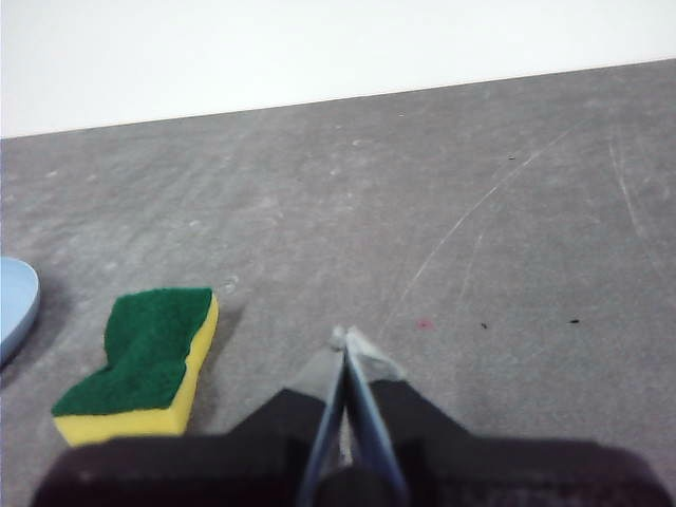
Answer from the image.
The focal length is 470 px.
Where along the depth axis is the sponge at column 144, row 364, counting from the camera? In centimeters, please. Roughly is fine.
27 centimeters

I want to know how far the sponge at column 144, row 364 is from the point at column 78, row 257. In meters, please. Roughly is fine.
0.24 meters

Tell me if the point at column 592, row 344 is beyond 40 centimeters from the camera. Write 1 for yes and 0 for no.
0

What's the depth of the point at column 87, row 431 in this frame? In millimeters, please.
250 millimeters

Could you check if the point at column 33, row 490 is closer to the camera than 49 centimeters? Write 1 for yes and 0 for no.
1

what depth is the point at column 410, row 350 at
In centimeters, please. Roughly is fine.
29 centimeters

